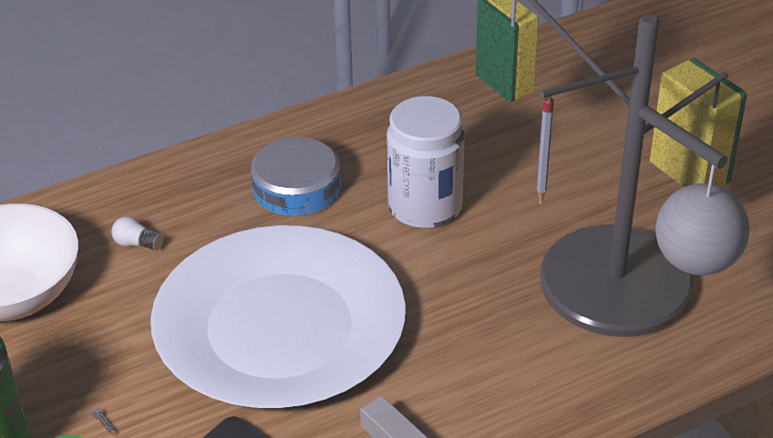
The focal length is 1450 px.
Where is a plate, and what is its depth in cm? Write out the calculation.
Location: (278, 317)
Edge pixels: (151, 316), (404, 316)
Size in the image = 404 − 151 = 253 px
True size ≈ 21.8 cm
Distance from the camera = focal length × true size / size in the image = 1450 × 21.8 / 253 = 124.9 cm
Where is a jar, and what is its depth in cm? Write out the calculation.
Location: (425, 161)
Edge pixels: (426, 96), (426, 227)
Size in the image = 227 − 96 = 131 px
True size ≈ 12.3 cm
Distance from the camera = focal length × true size / size in the image = 1450 × 12.3 / 131 = 136.1 cm
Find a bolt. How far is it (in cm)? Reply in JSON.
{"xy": [104, 421], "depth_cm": 118.9}
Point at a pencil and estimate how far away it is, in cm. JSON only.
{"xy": [544, 147], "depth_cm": 113.1}
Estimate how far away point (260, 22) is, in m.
3.05
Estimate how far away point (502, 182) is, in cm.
141.4
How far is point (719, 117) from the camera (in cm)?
124.8
